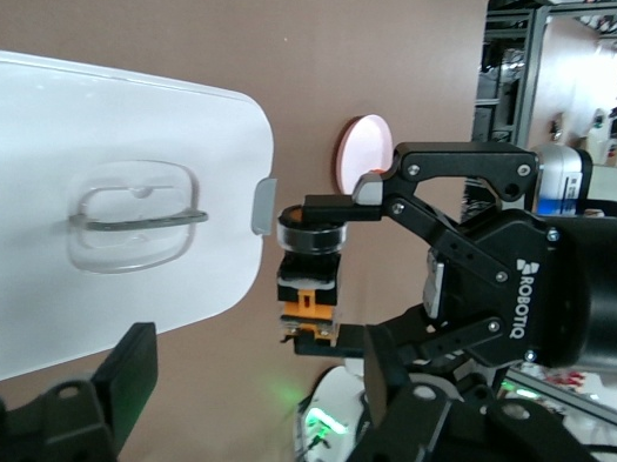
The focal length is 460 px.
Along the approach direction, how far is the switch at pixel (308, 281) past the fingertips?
45 millimetres
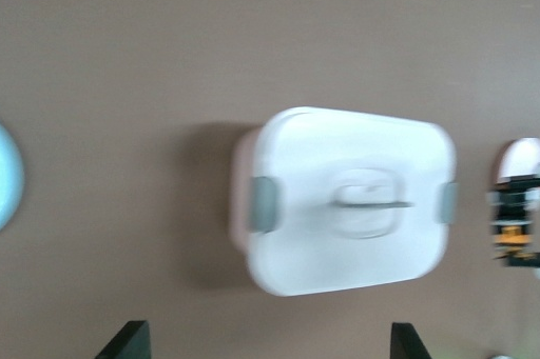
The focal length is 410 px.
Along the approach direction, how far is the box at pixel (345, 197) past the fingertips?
376 millimetres
